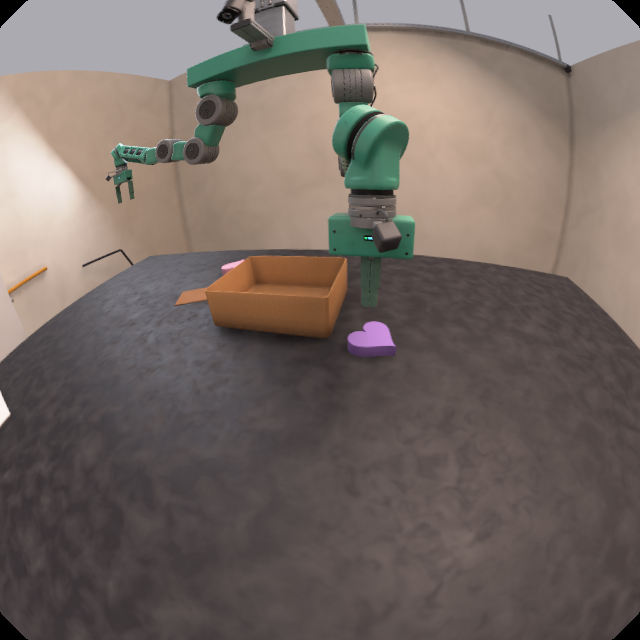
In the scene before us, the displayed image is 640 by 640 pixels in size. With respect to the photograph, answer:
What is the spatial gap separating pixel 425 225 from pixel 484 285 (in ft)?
5.24

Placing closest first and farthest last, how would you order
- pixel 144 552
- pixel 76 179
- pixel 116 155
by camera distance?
pixel 144 552 < pixel 116 155 < pixel 76 179

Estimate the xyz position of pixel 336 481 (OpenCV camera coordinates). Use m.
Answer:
(0.019, 0.186, 0.261)

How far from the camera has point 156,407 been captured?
0.36 metres

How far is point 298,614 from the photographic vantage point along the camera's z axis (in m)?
0.13

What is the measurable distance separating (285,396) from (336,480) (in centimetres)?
15.5

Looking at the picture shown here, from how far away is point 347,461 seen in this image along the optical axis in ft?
0.93

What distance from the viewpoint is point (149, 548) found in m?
0.17

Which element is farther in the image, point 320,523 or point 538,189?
point 538,189

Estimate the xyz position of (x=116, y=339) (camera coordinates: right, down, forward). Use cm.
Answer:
(-52.6, 5.0, 53.1)

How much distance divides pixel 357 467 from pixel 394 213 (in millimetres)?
315

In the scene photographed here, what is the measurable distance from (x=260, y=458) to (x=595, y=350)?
755mm

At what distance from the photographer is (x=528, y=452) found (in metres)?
0.24

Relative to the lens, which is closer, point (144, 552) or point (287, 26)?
point (144, 552)

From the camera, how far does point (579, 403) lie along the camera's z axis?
28.0 cm

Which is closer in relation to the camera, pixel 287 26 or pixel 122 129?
pixel 287 26

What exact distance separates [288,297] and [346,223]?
197 millimetres

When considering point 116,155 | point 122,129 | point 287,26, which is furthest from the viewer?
point 122,129

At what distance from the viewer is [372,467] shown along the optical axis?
0.896 ft

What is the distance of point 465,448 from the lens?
10.81 inches

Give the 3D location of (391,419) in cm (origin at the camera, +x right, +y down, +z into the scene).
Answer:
(9.8, 13.7, 33.2)

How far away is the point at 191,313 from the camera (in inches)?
24.38

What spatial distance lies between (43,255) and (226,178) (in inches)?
71.66
